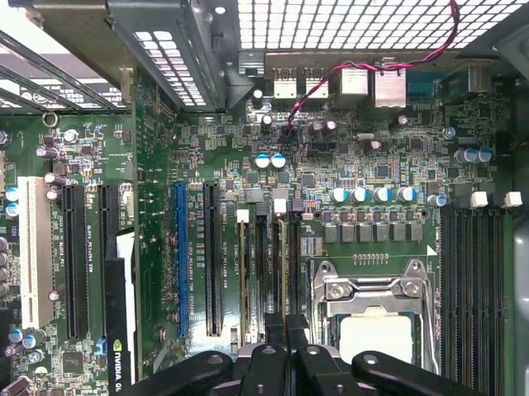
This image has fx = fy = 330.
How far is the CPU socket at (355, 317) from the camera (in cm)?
20.5
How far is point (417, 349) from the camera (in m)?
0.197
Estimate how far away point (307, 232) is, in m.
0.199
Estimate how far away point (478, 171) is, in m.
0.202
